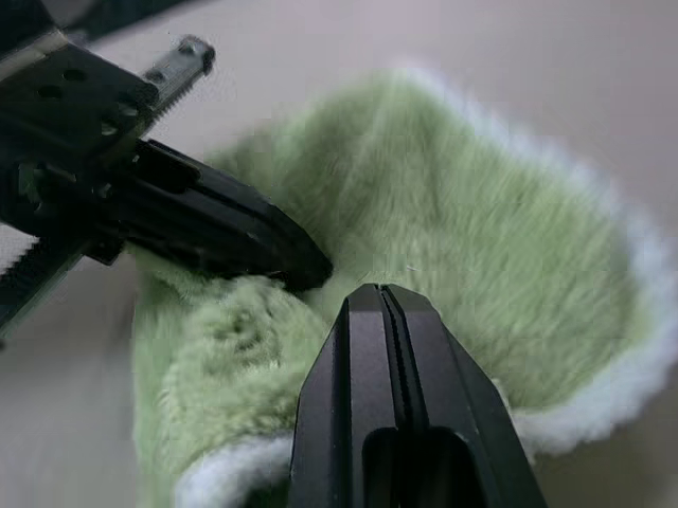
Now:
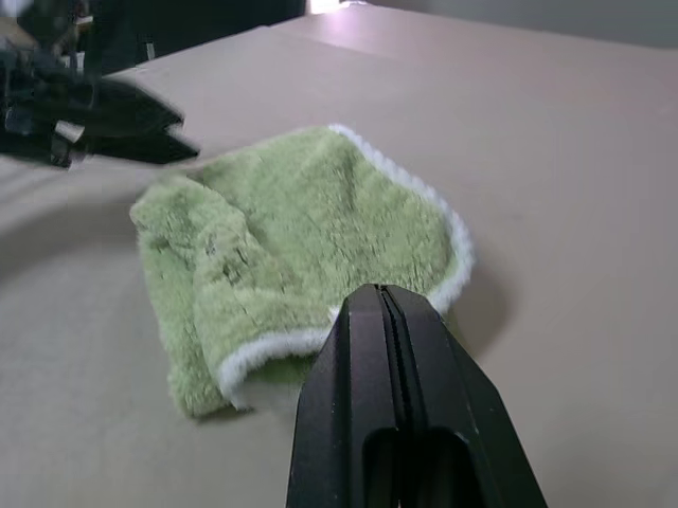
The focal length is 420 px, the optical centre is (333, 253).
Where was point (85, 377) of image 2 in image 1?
[68, 444]
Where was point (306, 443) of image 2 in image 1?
on the gripper
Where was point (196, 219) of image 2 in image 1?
moved
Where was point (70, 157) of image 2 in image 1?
moved
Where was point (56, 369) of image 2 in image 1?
[35, 427]
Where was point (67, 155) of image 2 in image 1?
moved
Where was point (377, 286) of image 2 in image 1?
on the gripper
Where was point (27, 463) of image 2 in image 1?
out of view
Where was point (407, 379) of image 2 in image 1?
on the gripper
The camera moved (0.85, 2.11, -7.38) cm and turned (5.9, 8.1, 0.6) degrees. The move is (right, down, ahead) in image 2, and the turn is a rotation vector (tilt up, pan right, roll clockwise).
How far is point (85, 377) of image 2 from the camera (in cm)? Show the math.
Match in image 1: (68, 444)
Lens distortion: small
Corrected for the turn = (68, 444) rotated by (-5.9, -8.1, -0.6) degrees = (-41, 529)
Disparity in y = 529 - 377 = 152 px
Pixels from centre = 529 - 253 = 276 px
Depth = (focal length * move down - pixels from centre * move ahead) / disparity = (420 * 2.11 - 276 * (-7.38)) / 152 = (886.2 - (-2036.88)) / 152 = 2923.08 / 152 = 19.2 cm
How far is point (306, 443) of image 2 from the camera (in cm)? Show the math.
Match in image 1: it moves with the camera, so can't triangulate
Depth ~ 5.9 cm
